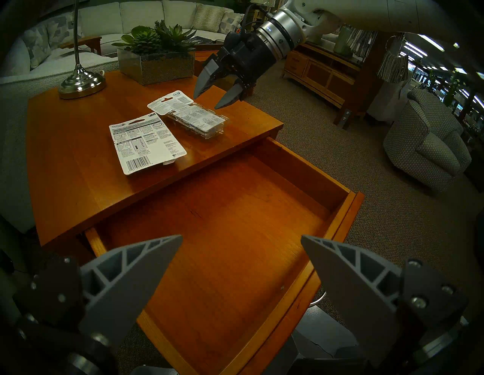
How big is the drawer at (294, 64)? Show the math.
Real span ≈ 32.0 cm
Edges: (291, 73), (299, 54)
Span in the image = √((299 - 291)² + (73 - 54)²) = 21 px
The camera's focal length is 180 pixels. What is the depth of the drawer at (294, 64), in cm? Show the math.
Distance from the camera = focal length × real span / span in the image = 180 × 32.0 / 21 = 274.3 cm
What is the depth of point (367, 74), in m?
1.69
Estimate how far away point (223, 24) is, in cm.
257.0
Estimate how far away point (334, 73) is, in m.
2.32
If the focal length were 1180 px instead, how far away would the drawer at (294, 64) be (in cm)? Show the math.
Distance from the camera = focal length × real span / span in the image = 1180 × 32.0 / 21 = 1798.1 cm
